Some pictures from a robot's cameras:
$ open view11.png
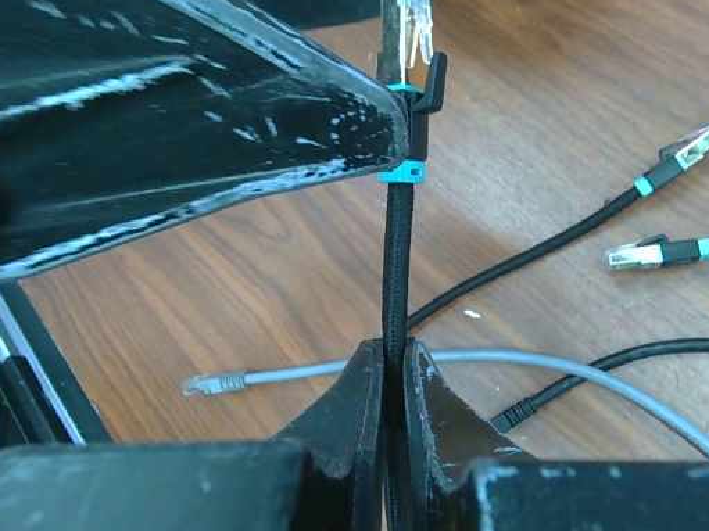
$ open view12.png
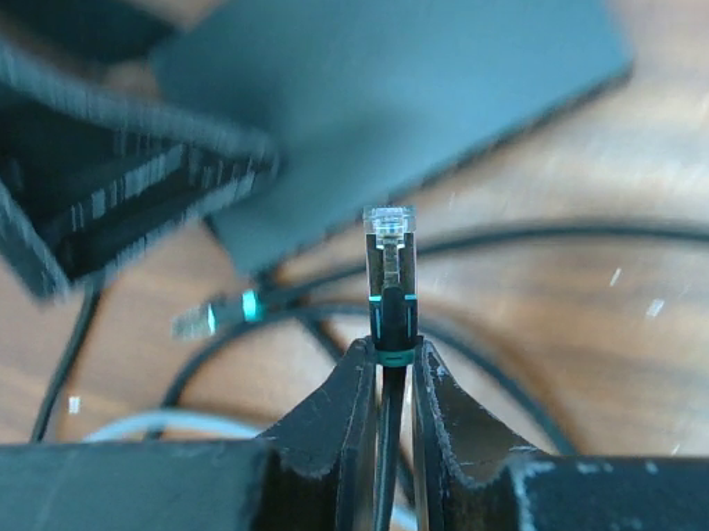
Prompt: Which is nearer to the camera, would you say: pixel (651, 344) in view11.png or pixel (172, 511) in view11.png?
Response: pixel (172, 511) in view11.png

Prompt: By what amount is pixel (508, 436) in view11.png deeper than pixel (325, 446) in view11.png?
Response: about 18.6cm

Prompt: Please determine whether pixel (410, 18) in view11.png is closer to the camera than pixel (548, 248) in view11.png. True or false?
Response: true

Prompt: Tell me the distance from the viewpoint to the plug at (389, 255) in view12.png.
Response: about 12.9cm

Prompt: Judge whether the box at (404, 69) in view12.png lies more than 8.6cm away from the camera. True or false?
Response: true

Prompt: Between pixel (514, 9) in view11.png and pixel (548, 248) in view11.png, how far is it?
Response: about 14.2cm

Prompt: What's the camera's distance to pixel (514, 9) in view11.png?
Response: about 30.7cm

